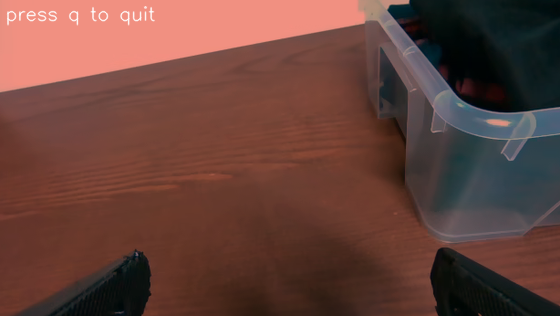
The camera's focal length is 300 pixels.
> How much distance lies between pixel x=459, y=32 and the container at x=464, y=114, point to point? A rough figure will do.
It comes to 4 inches.
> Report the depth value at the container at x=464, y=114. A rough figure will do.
Maybe 6 inches.
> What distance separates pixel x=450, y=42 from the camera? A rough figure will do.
Pixel x=450, y=42 sits about 9 inches away.
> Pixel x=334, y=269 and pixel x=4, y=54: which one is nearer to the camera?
That would be pixel x=334, y=269.
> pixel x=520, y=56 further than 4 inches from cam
yes
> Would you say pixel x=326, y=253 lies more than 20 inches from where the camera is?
no
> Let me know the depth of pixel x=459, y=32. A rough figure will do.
I'd say 8 inches.
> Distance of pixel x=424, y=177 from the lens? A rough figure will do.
I'd say 9 inches.
